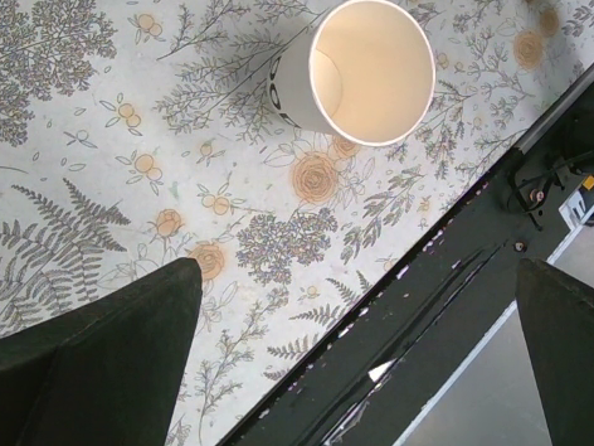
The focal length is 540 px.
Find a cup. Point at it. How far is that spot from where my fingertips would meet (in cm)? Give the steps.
Where the fingertips would meet: pixel (360, 263), depth ≈ 14.9 cm
Cup: pixel (353, 74), depth ≈ 42.1 cm
Ahead = object depth - fingertip depth = 42.1 - 14.9 = 27.2 cm
Right of the fingertips ≈ -1.0 cm
Down from the fingertips ≈ -11.2 cm
Total distance = sqrt(ahead^2 + right^2 + down^2) = sqrt(27.2^2 + (-1.0)^2 + (-11.2)^2) = 29.4 cm
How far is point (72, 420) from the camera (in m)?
0.08
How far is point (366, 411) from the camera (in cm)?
47.2
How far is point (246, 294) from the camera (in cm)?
41.2
